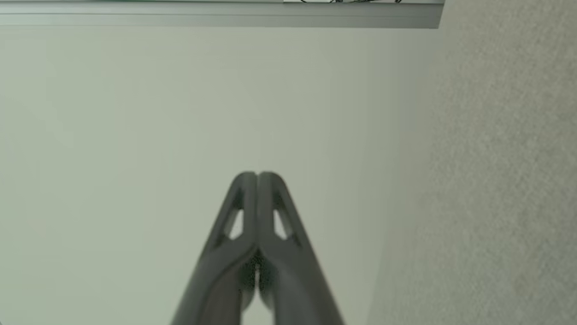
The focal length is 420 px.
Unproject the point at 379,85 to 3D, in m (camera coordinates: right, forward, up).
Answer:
(0.154, 0.730, 0.132)

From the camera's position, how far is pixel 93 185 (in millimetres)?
847

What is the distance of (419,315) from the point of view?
1.224ft

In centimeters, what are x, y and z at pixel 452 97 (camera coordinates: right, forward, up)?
(12.4, 32.6, 4.9)

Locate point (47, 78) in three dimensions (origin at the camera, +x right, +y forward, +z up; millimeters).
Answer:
(-421, 705, 148)

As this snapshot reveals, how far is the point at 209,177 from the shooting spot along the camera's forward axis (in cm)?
84.3

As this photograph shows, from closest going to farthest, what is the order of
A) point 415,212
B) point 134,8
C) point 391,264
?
point 415,212, point 391,264, point 134,8

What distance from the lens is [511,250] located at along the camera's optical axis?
235 millimetres

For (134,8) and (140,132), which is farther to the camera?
(140,132)

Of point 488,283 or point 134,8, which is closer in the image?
point 488,283

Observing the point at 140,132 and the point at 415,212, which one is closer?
the point at 415,212

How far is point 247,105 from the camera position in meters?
0.747

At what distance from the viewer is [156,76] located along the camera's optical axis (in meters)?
0.709

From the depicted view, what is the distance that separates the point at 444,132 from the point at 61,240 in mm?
907

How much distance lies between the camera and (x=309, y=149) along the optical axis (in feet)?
2.649

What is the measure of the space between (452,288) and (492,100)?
13.7cm

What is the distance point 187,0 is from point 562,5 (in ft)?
1.822

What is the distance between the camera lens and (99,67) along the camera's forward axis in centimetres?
69.7

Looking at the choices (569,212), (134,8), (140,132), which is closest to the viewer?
(569,212)

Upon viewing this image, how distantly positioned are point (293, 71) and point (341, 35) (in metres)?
0.097

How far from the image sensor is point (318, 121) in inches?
30.32

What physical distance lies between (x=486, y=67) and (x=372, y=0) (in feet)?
1.405

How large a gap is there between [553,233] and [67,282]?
3.634ft
